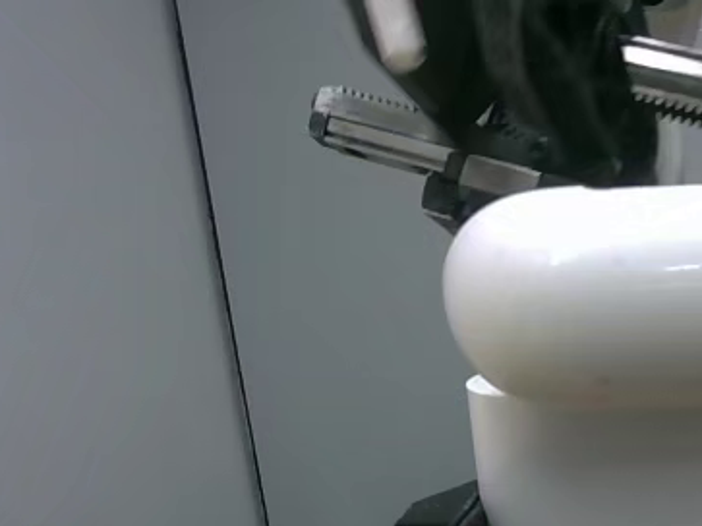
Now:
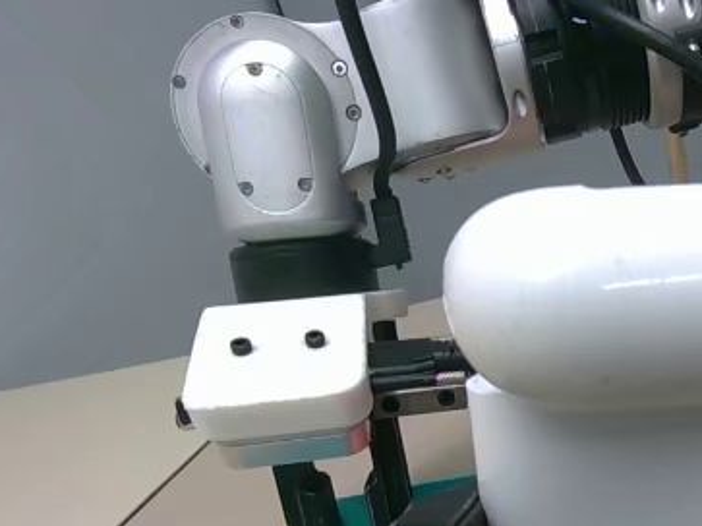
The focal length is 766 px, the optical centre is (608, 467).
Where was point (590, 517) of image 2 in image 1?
moved
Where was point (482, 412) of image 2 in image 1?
on the gripper
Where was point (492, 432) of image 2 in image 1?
on the gripper
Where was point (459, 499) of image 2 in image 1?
on the gripper
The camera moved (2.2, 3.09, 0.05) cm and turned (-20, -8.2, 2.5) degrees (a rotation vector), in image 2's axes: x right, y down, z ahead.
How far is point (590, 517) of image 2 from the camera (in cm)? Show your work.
In image 1: it moved, so can't triangulate
Depth by eye ≈ 8.7 cm
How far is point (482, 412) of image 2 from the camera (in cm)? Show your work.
In image 1: it moves with the camera, so can't triangulate
Depth by eye ≈ 8.4 cm
